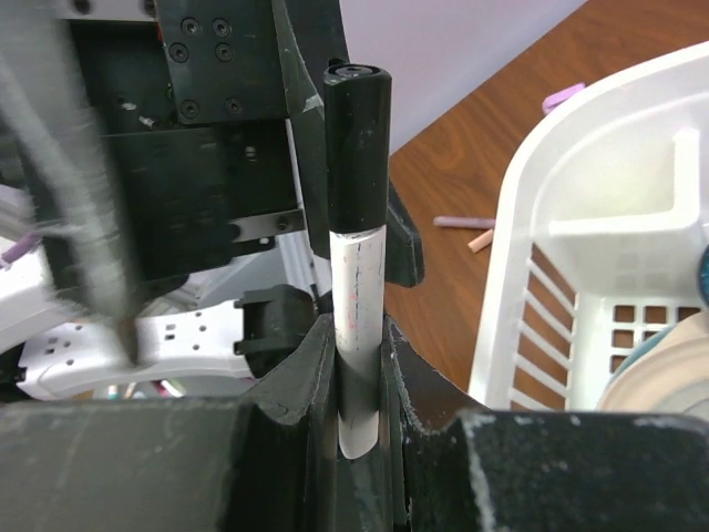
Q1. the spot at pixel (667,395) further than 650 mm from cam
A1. No.

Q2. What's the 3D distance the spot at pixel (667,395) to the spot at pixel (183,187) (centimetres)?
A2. It's about 31.6 cm.

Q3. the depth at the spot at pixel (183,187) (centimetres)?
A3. Maybe 14.9 cm.

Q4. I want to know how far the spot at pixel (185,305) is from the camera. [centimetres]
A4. It's about 74.5 cm away.

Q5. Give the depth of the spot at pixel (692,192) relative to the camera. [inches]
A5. Somewhere near 10.9 in.

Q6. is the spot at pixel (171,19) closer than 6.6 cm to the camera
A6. No.

